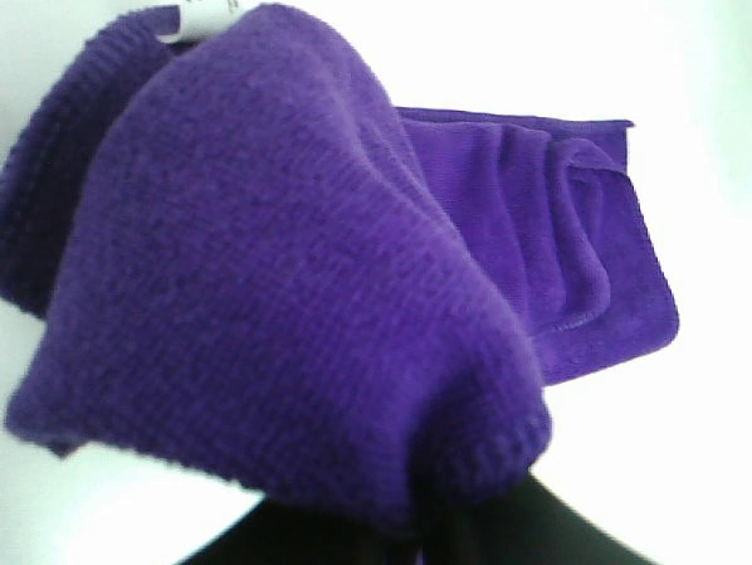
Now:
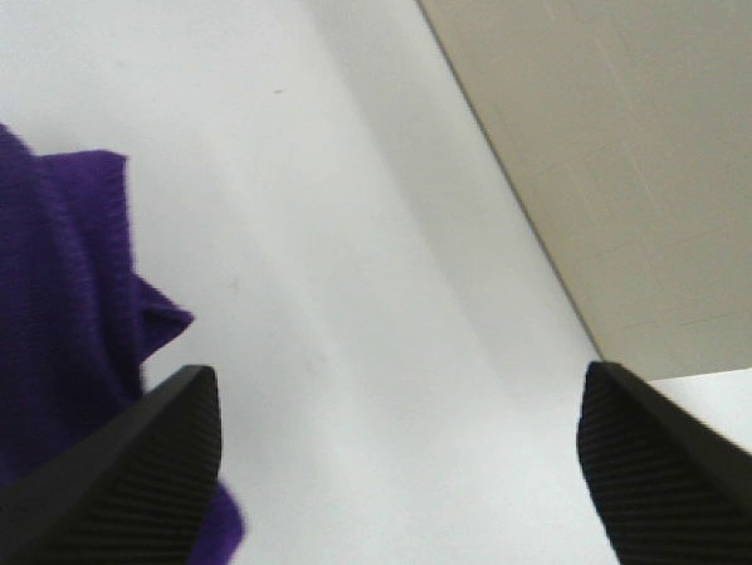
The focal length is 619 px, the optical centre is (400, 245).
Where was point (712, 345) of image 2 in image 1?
out of view
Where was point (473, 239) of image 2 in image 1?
out of view
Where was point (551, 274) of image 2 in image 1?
out of view
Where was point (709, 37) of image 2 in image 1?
out of view
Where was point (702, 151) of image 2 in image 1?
out of view
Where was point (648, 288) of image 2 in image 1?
out of view
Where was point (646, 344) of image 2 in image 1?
out of view
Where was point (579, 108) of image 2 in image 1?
out of view
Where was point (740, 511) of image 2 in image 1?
on the gripper
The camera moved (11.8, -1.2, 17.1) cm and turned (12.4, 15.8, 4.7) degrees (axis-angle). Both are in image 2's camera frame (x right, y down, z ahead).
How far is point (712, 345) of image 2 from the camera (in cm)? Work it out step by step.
Match in image 1: out of view, so can't triangulate
Estimated depth ≈ 30.2 cm
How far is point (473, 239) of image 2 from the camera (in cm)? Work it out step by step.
Match in image 1: out of view, so can't triangulate
Estimated depth ≈ 32.2 cm
